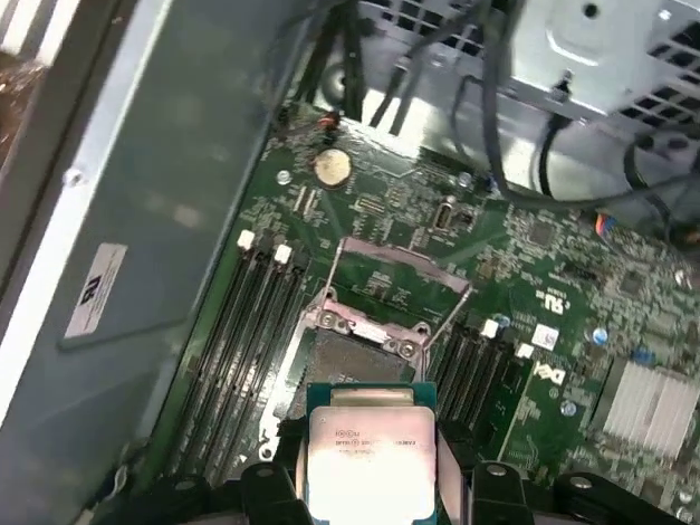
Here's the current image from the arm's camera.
Between the spot at pixel x=438, y=488 and the socket near x=351, y=354, the one that comes first in depth is the spot at pixel x=438, y=488.
Measured from the camera, the spot at pixel x=337, y=135 is 252 millimetres away.
The spot at pixel x=160, y=407 lies at a distance from the spot at pixel x=151, y=460 of about 29 millimetres.
In the comparison between the spot at pixel x=94, y=169 and the spot at pixel x=151, y=460, the closer to the camera is the spot at pixel x=94, y=169.
